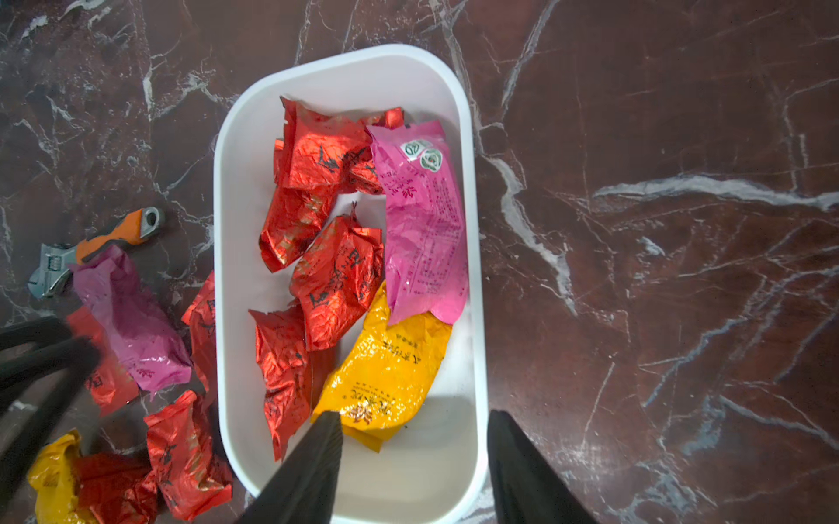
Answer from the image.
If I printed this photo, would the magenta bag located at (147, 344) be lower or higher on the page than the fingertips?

Higher.

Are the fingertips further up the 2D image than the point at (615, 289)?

No.

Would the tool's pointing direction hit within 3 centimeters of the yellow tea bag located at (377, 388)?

No.

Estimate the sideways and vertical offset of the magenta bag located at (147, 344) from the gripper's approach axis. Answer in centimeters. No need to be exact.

Left by 22 centimeters; down by 8 centimeters.

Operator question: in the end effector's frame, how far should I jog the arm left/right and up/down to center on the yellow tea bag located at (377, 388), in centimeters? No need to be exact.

Left by 2 centimeters; down by 7 centimeters.

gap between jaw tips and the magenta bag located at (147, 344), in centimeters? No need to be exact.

27 centimeters.

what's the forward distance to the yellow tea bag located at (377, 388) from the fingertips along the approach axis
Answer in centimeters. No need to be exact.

7 centimeters.

